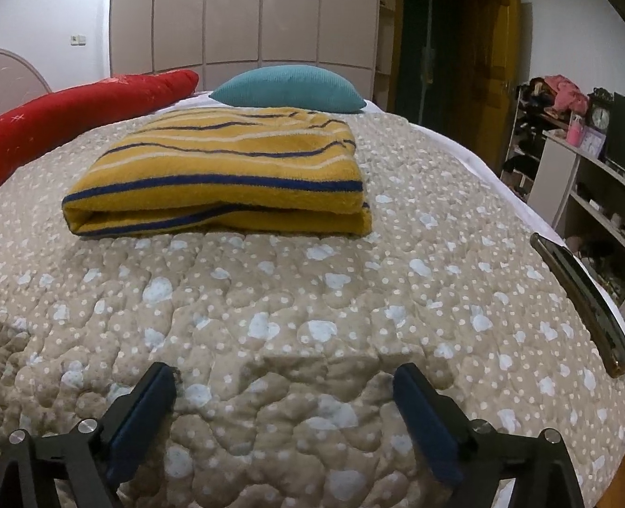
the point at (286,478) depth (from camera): 7.3 cm
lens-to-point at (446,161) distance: 38.6 cm
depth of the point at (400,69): 257.2 cm
